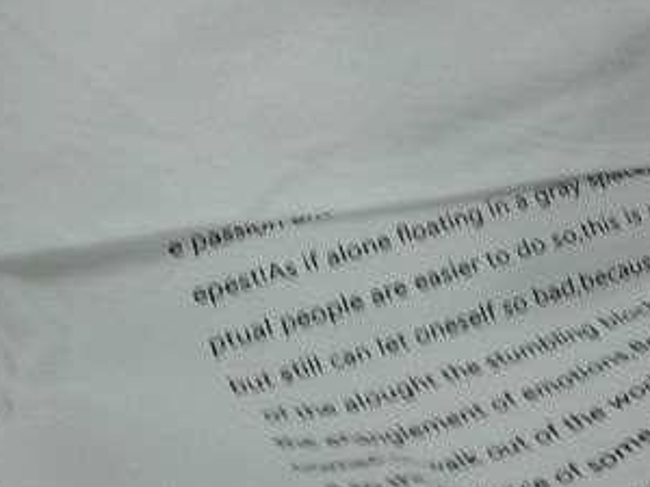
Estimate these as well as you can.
How far into the scene is the spot at pixel <202, 275>, counting from the camera?
[A] 41.6 cm
[B] 86.6 cm
Answer: A
What is the depth value of the spot at pixel <196, 198>?
[A] 88.4 cm
[B] 42.1 cm
[C] 9.6 cm
[D] 20.1 cm
Answer: B
Give me the depth of the spot at pixel <373, 98>.
[A] 30.3 cm
[B] 45.1 cm
Answer: B
How far away does the spot at pixel <354, 37> sit from the point where this was shot?
[A] 45.7 cm
[B] 79.3 cm
Answer: A
The spot at pixel <185, 191> — depth?
[A] 11.3 cm
[B] 42.1 cm
[C] 27.2 cm
[D] 17.5 cm
Answer: B
Please determine how far apart the spot at pixel <196, 198> and the spot at pixel <202, 306> are.
[A] 4.6 cm
[B] 8.5 cm
Answer: A
The spot at pixel <87, 349> — depth?
[A] 20.2 cm
[B] 40.7 cm
Answer: B
